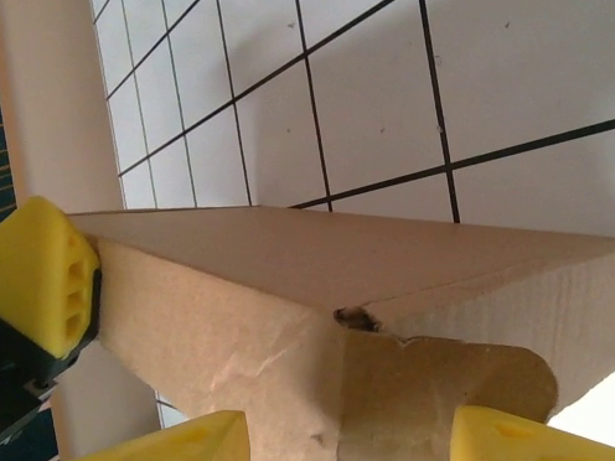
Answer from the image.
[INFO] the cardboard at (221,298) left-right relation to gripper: Left.
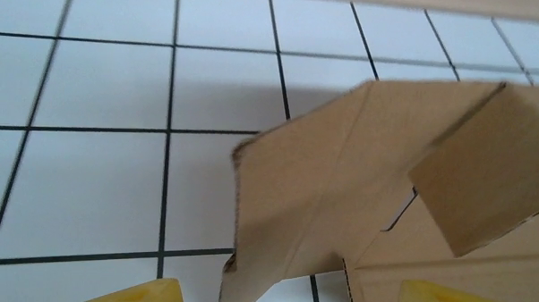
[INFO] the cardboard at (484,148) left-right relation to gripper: Right.
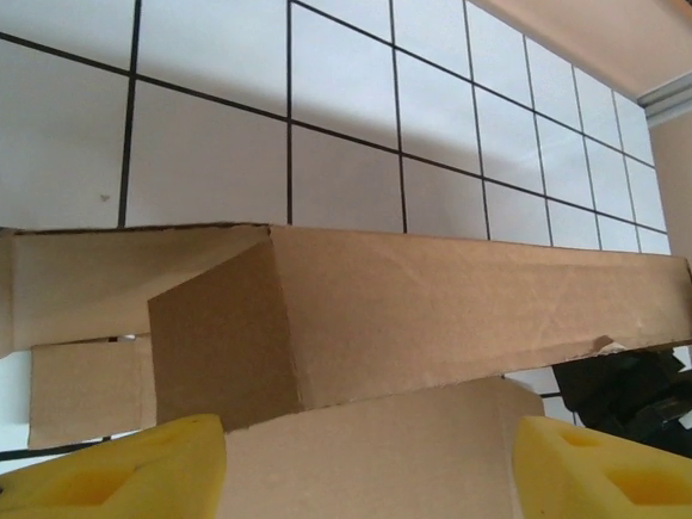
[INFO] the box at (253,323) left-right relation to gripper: Left.
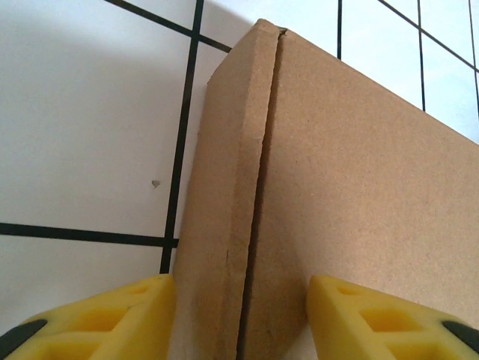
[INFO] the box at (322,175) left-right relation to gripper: Right.
